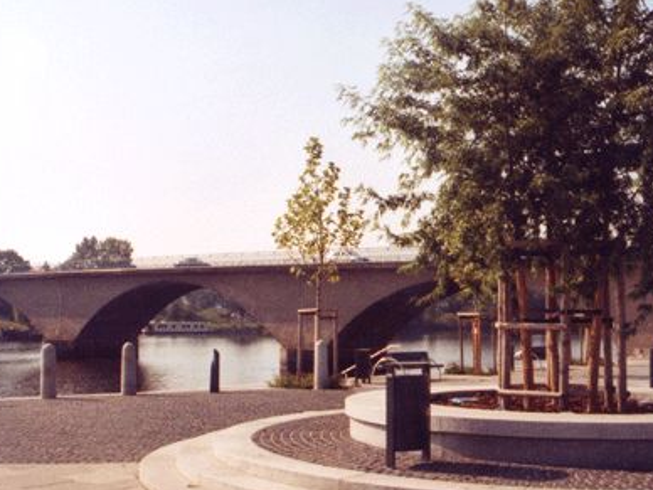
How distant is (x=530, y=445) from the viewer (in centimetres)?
974

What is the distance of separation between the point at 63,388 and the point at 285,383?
1784 cm

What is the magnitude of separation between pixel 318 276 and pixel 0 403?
9.48 metres

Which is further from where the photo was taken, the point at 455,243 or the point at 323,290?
the point at 323,290

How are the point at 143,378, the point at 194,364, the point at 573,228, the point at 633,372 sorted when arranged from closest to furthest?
the point at 573,228 < the point at 633,372 < the point at 143,378 < the point at 194,364

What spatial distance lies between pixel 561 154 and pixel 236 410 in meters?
8.45

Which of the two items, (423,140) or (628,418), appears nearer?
(628,418)

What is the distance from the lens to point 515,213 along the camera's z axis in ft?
38.6

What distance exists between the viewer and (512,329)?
39.5 feet

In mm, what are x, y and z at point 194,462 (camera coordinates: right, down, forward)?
(-1543, 2536, 10840)

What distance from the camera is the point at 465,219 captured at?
1189 centimetres

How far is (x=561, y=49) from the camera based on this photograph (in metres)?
11.8

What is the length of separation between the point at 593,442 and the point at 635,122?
4.12 m

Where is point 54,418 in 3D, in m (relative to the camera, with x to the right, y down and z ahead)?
(-4.77, 3.04, 16.25)

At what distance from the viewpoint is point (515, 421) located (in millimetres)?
9704

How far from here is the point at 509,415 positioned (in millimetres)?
10142

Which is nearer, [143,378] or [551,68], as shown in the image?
[551,68]

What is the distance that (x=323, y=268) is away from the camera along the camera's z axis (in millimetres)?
25940

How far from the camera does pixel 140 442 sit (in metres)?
13.3

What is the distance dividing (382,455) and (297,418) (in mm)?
3927

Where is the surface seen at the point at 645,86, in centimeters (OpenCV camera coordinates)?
(384, -190, 1150)

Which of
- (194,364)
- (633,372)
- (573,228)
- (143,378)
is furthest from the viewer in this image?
(194,364)

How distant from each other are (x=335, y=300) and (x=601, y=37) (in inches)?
1359
